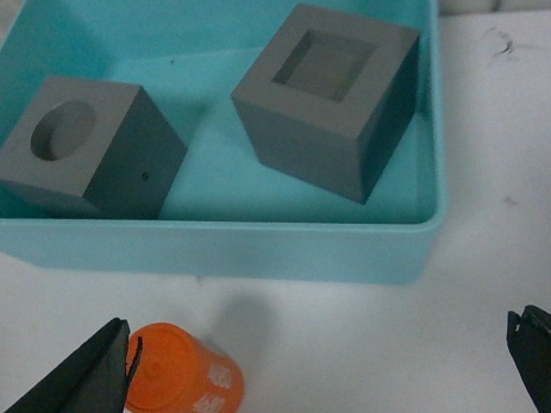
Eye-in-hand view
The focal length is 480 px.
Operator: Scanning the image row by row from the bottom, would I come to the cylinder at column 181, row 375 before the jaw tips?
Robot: Yes.
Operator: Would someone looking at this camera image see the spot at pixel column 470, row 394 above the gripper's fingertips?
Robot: No.
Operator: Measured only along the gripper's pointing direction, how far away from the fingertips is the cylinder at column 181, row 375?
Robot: The remaining forward travel before the fingers are even with the cylinder at column 181, row 375 is 8.2 centimetres.
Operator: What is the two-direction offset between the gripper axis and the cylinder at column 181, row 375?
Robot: In the tool frame, pointing the fingers straight at the cylinder at column 181, row 375 calls for a shift of 4.8 centimetres left and 11.0 centimetres down.
